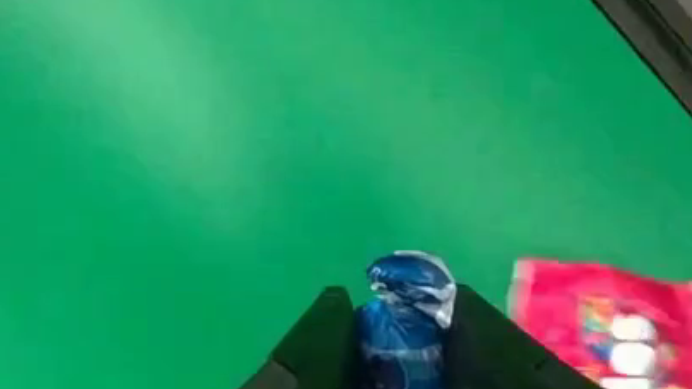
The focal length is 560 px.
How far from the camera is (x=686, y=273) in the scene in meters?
0.185

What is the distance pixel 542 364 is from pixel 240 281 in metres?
0.121

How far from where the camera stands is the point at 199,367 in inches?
6.89

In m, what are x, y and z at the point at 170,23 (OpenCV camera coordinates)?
(-0.057, -0.055, 0.181)

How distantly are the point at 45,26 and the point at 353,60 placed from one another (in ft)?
0.326

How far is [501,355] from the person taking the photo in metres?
0.074

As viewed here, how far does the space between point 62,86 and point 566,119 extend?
6.46 inches

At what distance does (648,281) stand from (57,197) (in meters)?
0.195

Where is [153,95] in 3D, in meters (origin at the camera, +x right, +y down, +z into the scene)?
(-0.062, -0.032, 0.179)

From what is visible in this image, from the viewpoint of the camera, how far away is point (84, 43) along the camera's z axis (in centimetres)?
17.9

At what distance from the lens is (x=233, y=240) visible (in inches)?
7.00

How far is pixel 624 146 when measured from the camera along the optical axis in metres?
0.186

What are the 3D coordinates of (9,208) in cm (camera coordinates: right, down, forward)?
(-10.7, 0.4, 17.5)

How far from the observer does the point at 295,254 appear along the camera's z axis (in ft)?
0.586

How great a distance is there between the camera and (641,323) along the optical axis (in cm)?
17.7

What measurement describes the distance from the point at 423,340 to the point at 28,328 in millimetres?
144

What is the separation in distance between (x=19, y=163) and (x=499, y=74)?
15.8cm

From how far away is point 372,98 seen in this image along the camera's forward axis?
0.183 m
